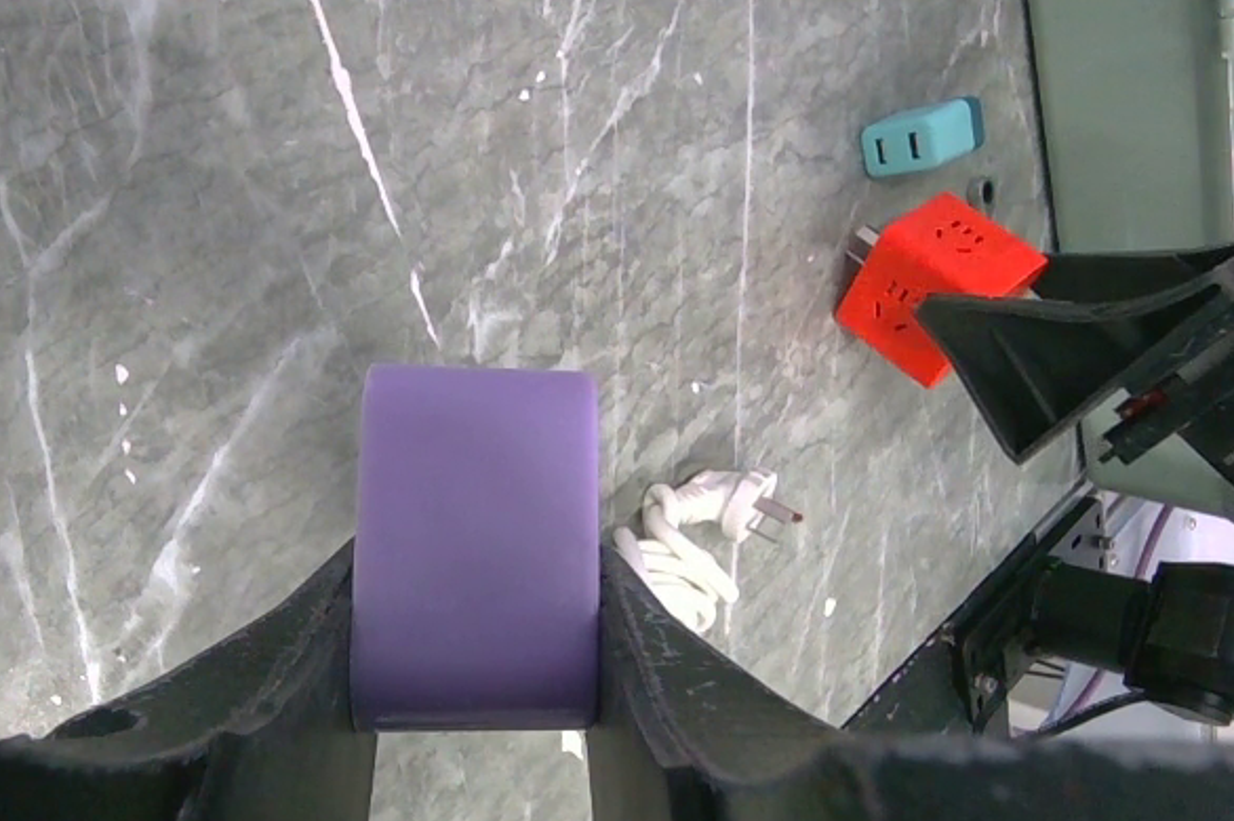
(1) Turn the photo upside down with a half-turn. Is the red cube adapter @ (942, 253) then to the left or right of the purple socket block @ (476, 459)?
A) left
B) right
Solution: A
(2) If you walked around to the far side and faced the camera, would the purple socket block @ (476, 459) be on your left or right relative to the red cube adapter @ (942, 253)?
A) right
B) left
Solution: A
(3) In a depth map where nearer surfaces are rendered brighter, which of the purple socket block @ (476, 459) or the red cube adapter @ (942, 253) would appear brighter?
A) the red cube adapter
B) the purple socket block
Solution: B
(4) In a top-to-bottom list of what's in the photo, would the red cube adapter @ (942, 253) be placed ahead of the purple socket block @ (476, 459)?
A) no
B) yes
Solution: B
